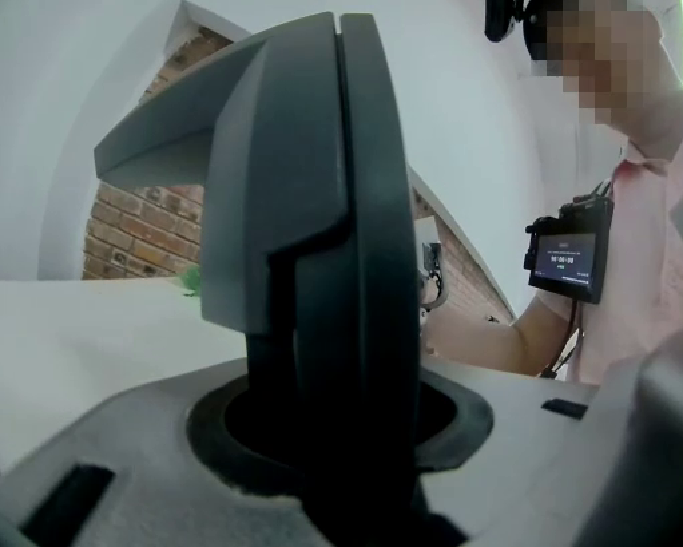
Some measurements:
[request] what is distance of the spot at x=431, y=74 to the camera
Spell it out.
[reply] five hundred seventy-four millimetres
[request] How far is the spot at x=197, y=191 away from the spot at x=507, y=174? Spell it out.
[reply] one thousand nine hundred thirty-seven millimetres
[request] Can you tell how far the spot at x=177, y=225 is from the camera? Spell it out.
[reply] five hundred seven millimetres
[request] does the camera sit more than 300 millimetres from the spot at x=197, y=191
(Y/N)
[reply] Y
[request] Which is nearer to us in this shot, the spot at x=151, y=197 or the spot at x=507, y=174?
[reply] the spot at x=151, y=197
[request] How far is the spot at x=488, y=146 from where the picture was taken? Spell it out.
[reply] nine hundred fifty-seven millimetres
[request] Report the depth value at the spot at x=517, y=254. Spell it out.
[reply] one thousand nine hundred fifty-nine millimetres
